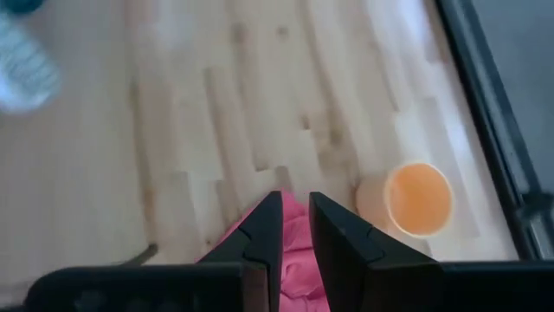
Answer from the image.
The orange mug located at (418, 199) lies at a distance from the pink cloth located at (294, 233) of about 16.8 centimeters.
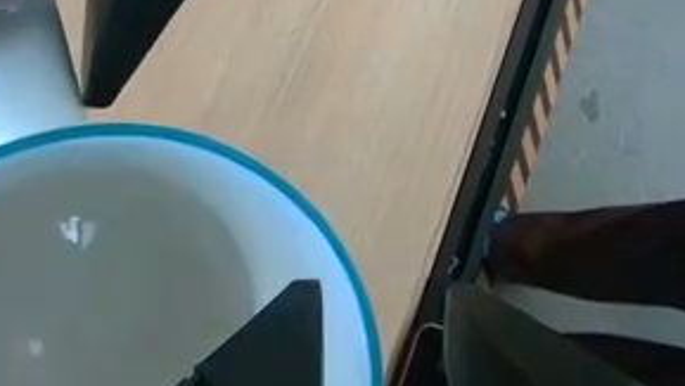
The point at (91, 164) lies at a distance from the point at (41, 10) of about 2.5 centimeters.
